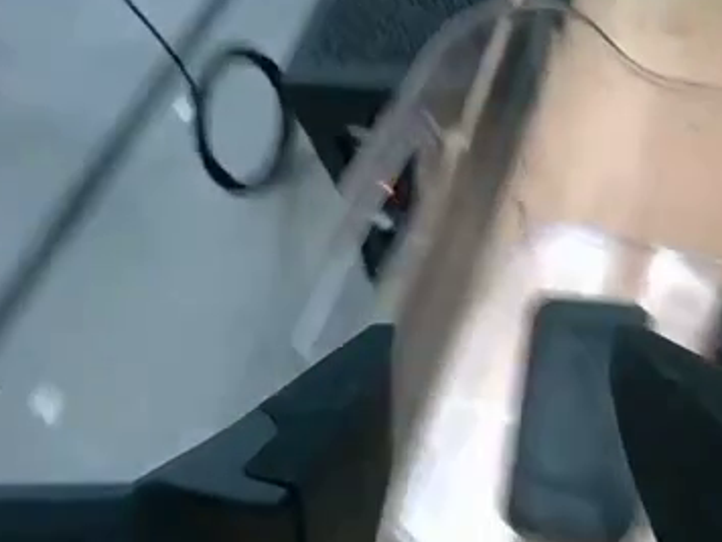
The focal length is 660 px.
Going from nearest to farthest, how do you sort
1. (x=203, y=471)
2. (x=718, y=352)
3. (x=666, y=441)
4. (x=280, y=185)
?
(x=203, y=471) < (x=666, y=441) < (x=718, y=352) < (x=280, y=185)

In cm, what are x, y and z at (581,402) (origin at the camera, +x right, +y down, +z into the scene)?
(5.1, 3.0, 14.8)

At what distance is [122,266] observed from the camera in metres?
1.447

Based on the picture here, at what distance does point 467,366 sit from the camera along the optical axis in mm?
245

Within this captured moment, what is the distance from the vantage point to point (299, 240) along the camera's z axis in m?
1.349

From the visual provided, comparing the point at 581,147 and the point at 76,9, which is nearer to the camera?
the point at 581,147

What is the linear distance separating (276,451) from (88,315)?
57.15 inches

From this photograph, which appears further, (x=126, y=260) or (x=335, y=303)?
(x=126, y=260)

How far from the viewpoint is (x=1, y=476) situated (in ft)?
4.248

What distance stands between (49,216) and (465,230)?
4.986 ft

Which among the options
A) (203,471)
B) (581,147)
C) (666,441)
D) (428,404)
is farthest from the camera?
(581,147)

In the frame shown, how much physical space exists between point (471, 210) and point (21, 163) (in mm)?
1694

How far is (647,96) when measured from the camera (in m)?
0.282

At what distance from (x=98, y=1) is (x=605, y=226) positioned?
2029 millimetres

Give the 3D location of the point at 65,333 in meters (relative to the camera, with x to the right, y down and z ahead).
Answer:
(-0.586, 0.125, 1.408)

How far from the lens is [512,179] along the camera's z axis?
28.0 centimetres

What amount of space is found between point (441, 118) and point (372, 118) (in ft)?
1.943

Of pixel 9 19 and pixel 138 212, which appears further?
pixel 9 19

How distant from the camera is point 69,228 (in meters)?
1.544

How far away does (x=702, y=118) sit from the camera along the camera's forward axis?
269mm

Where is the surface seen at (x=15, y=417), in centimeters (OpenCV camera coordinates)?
(-65.0, 27.6, 134.7)

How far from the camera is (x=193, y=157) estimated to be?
154.1cm

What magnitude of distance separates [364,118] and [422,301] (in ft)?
1.853
